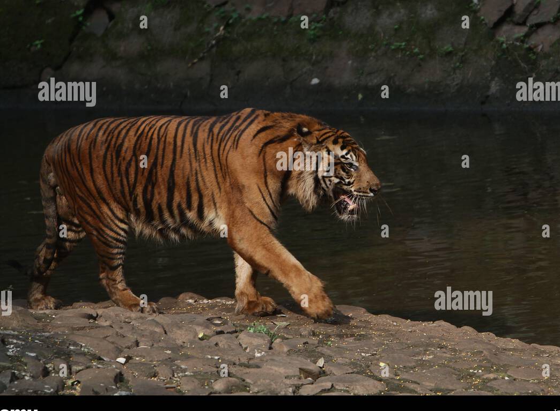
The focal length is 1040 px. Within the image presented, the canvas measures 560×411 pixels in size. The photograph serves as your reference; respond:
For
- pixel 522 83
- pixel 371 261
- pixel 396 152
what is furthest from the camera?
pixel 522 83

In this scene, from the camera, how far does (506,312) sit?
746 centimetres

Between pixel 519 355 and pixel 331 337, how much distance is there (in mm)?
1106

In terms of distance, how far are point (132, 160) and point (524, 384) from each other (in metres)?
3.14

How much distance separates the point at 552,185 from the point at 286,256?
6175 mm

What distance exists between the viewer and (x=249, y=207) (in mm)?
6562

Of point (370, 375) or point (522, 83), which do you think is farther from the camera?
point (522, 83)

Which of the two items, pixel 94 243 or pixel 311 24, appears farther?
pixel 311 24

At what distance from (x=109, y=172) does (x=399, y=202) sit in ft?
16.3

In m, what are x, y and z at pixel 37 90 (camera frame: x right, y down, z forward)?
(-5.04, -2.39, 21.75)

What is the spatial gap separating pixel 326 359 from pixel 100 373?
50.4 inches

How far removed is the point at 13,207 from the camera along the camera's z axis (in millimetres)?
12057

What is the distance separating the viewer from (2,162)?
15.3 meters

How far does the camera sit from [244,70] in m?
19.4

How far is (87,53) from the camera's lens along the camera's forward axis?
21.2m

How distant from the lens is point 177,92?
777 inches

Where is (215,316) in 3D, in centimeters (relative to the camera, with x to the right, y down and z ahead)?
(-42, 72, 678)

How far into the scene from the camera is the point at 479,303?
25.3 ft

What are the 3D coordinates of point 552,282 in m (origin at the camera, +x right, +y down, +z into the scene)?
(2.13, 0.60, 8.12)

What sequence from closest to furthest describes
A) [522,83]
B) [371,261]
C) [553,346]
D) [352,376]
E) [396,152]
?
[352,376] < [553,346] < [371,261] < [396,152] < [522,83]

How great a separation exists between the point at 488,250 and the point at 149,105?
1181 centimetres

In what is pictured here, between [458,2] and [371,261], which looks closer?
[371,261]

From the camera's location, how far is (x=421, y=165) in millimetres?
13445
